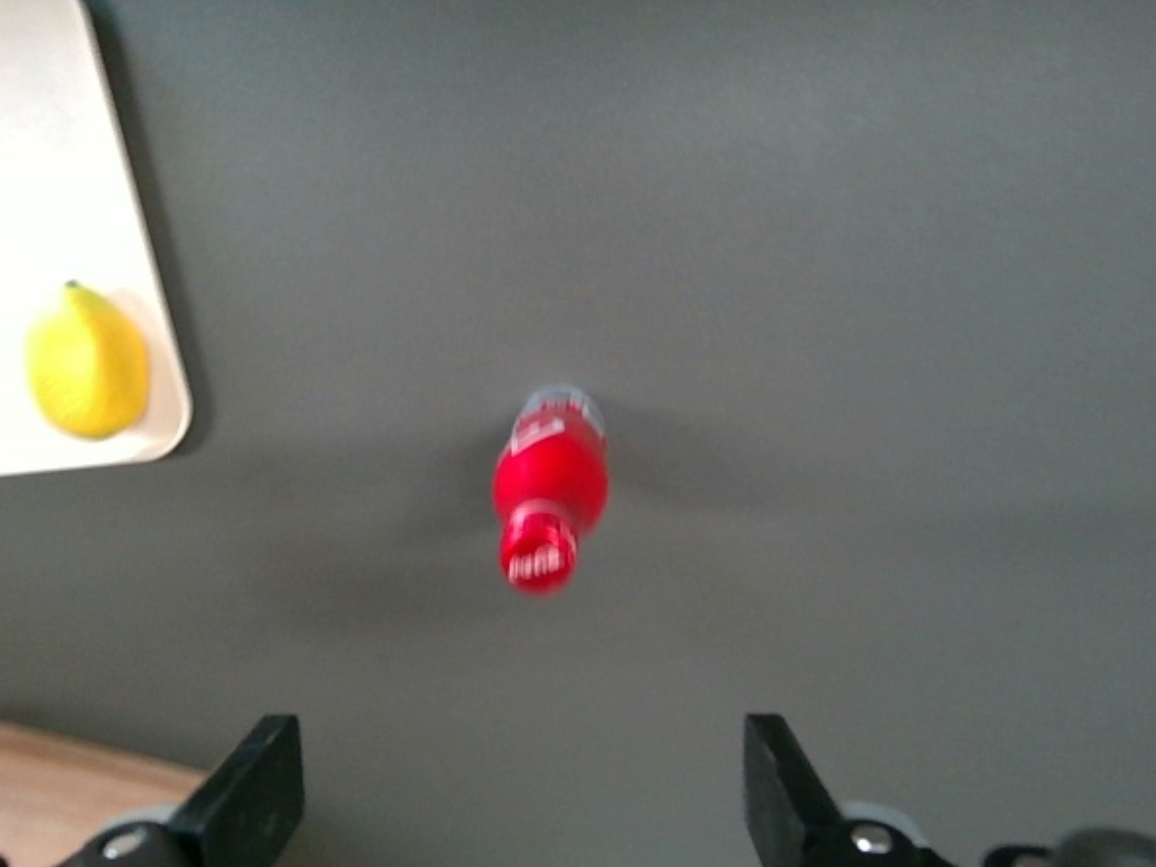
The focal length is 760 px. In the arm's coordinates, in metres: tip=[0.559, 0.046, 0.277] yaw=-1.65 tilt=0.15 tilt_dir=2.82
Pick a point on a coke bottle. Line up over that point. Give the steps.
Coke bottle: at (549, 489)
Going straight down, the gripper lands at: (547, 529)
Offset right in the image: about -0.001 m
Offset up in the image: about 0.007 m
Image right, in the arm's axes = (cos(yaw), sin(yaw)) = (cos(-1.65), sin(-1.65)) = (-0.079, -0.997)
Image up, in the arm's axes = (-sin(yaw), cos(yaw)) = (0.997, -0.079)
Move = offset right * image right + offset up * image up = -0.001 * (-0.079, -0.997) + 0.007 * (0.997, -0.079) = (0.007, 0.000) m
Goal = tip + move = (0.559, 0.046) + (0.007, 0.000) = (0.566, 0.046) m
Length of the move = sqrt(0.007^2 + 0.000^2) = 0.007 m
Lined up before the move (within 0.02 m)? 0.007 < 0.02, so yes
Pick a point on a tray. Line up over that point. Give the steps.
Tray: at (6, 235)
Going straight down, the gripper lands at: (547, 529)
Offset right in the image: about -0.301 m
Offset up in the image: about 0.113 m
Image right, in the arm's axes = (cos(yaw), sin(yaw)) = (cos(-1.65), sin(-1.65)) = (-0.079, -0.997)
Image up, in the arm's axes = (-sin(yaw), cos(yaw)) = (0.997, -0.079)
Move = offset right * image right + offset up * image up = -0.301 * (-0.079, -0.997) + 0.113 * (0.997, -0.079) = (0.136, 0.291) m
Goal = tip + move = (0.559, 0.046) + (0.136, 0.291) = (0.695, 0.337) m
Length of the move = sqrt(0.136^2 + 0.291^2) = 0.321 m
Lined up before the move (within 0.02 m)? 0.321 >= 0.02, so no
